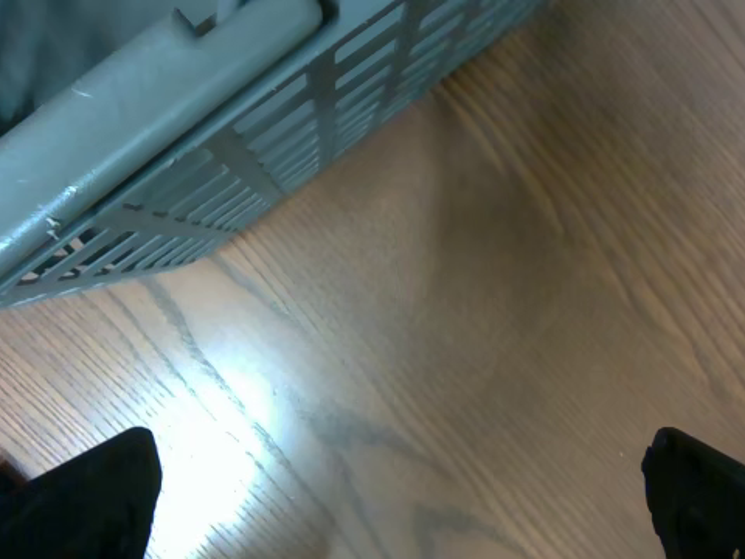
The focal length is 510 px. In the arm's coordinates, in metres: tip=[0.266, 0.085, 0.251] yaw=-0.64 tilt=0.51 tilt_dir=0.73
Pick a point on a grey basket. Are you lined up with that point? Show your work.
Grey basket: at (216, 103)
Where the gripper would land: (353, 343)
Offset right in the picture ≈ -0.039 m
Offset up in the picture ≈ 0.074 m
Picture right, in the arm's axes = (cos(yaw), sin(yaw)) = (cos(-0.64), sin(-0.64)) = (0.802, -0.597)
Picture up, in the arm's axes = (-sin(yaw), cos(yaw)) = (0.597, 0.802)
Move = offset right * picture right + offset up * picture up = -0.039 * (0.802, -0.597) + 0.074 * (0.597, 0.802) = (0.013, 0.083) m
Target = tip + move = (0.266, 0.085) + (0.013, 0.083) = (0.279, 0.168) m
Distance to move = sqrt(0.013^2 + 0.083^2) = 0.084 m
Lined up (within 0.02 m)? 0.084 >= 0.02, so no
